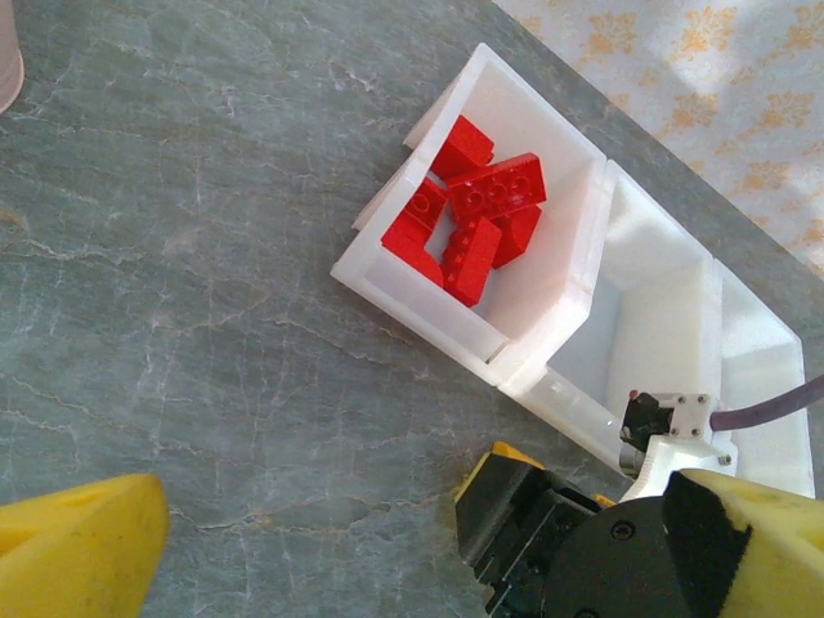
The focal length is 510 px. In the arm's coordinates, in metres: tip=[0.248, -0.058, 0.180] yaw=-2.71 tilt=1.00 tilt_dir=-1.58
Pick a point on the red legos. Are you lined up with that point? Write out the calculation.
Red legos: at (477, 213)
Spot straight below the gripper: (208, 517)
Offset right in the image ≈ 0.144 m
Offset up in the image ≈ 0.196 m
Image right, in the arm's axes = (cos(yaw), sin(yaw)) = (cos(-2.71), sin(-2.71)) = (-0.908, -0.418)
Image up, in the arm's axes = (-sin(yaw), cos(yaw)) = (0.418, -0.908)
Move = offset right × image right + offset up × image up = 0.144 × (-0.908, -0.418) + 0.196 × (0.418, -0.908) = (-0.049, -0.238) m
New position = tip + move = (0.248, -0.058) + (-0.049, -0.238) = (0.199, -0.296) m
Length of the move = √((-0.049)² + (-0.238)²) = 0.243 m
Lined up (within 0.02 m)? 0.243 ≥ 0.02, so no
